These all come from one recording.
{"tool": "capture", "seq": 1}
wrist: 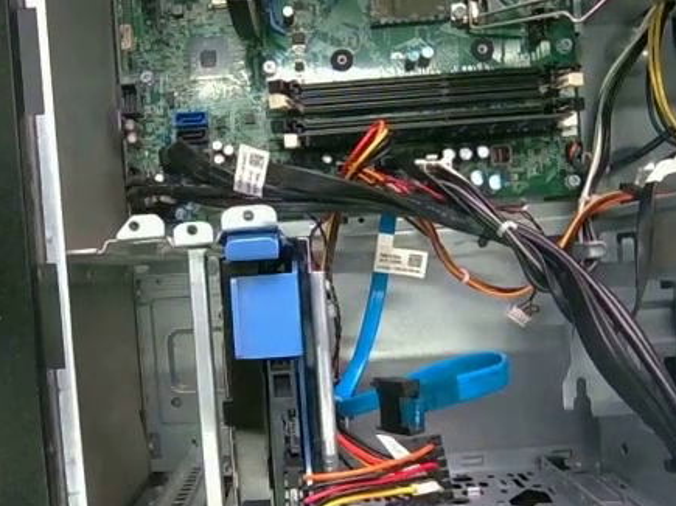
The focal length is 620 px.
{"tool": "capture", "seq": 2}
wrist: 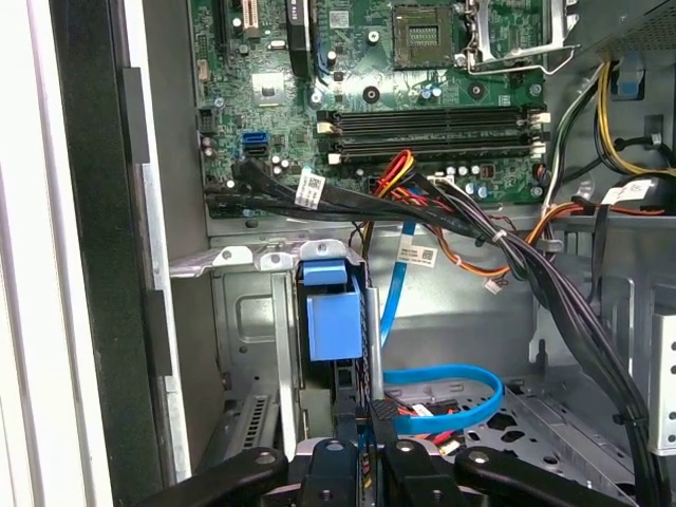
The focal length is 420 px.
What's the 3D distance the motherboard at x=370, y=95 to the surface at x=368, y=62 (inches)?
0.9 inches.
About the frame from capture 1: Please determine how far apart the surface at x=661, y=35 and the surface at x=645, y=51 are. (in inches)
0.8 inches.
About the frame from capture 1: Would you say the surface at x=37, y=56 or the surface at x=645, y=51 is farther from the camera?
The surface at x=645, y=51.
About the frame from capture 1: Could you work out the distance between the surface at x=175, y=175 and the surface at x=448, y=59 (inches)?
6.2 inches.
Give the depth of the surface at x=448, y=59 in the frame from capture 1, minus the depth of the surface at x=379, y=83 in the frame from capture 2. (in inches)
1.9 inches.
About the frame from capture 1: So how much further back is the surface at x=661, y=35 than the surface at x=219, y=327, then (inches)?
5.1 inches.
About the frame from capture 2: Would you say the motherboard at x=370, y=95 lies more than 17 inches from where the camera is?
No.
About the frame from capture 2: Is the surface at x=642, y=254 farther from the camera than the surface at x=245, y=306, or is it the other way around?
The surface at x=245, y=306.
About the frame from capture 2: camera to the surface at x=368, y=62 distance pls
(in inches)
11.4 inches.
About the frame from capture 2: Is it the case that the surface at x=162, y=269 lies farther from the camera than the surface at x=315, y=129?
No.
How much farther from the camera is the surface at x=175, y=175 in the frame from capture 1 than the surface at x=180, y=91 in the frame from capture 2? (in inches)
1.9 inches.
